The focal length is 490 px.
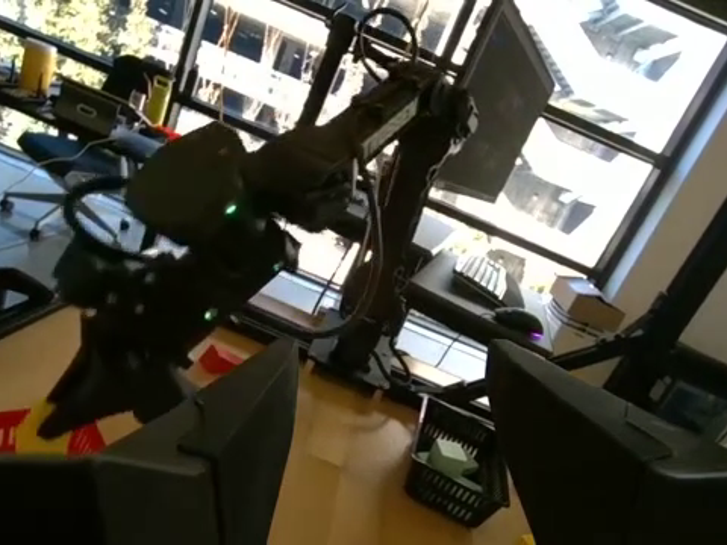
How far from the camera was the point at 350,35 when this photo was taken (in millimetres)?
1105

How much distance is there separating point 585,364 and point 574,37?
10.016ft

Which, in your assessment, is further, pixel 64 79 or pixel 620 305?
pixel 620 305

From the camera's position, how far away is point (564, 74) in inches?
124.06

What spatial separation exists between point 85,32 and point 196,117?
89.2 centimetres

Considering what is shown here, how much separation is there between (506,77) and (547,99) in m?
0.343

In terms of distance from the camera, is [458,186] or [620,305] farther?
[620,305]

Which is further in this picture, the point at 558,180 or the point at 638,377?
the point at 558,180

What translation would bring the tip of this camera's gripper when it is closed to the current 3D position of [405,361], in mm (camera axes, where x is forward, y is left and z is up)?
(644, -57, -116)

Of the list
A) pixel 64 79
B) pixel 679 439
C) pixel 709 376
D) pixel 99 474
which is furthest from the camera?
pixel 709 376

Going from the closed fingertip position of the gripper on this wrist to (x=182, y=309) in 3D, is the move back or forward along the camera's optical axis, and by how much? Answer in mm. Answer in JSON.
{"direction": "forward", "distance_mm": 216}

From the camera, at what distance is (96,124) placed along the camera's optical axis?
6.093 feet

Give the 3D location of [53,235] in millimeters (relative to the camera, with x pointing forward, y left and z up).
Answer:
(2722, 1782, 213)

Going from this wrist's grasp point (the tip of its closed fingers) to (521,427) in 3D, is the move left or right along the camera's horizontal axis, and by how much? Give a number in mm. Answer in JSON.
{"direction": "right", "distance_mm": 22}

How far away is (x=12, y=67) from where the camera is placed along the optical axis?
2.118m

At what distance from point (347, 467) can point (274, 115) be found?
3028 mm

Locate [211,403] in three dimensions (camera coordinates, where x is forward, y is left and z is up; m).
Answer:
(0.072, 0.023, -0.020)

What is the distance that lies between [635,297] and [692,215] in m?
0.583

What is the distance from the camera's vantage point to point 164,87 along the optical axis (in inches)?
95.33

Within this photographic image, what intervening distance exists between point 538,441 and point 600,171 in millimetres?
3652

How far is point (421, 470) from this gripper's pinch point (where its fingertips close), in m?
0.453

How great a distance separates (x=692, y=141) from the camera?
3.092m

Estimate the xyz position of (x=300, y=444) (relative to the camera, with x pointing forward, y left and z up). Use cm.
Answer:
(54.2, 7.1, -19.2)

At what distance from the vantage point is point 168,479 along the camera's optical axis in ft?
0.153

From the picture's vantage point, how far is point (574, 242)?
345.5cm

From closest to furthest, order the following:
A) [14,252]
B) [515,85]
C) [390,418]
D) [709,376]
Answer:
[390,418] → [515,85] → [14,252] → [709,376]

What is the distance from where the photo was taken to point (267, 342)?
0.716m
